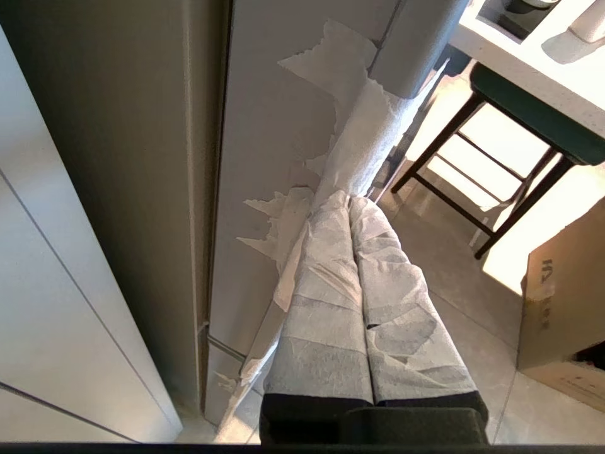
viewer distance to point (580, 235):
1.20 m
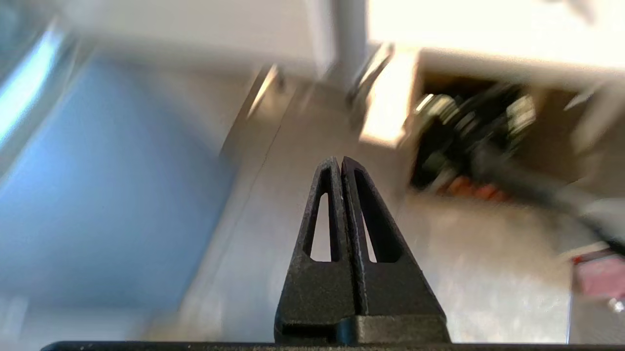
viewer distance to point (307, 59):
0.44 m
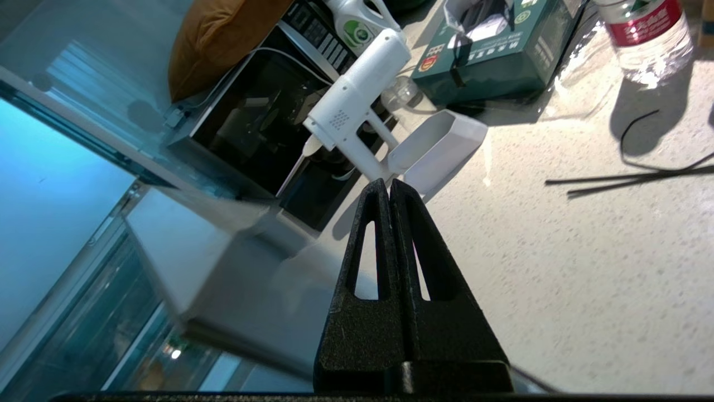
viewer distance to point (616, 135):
0.41 m
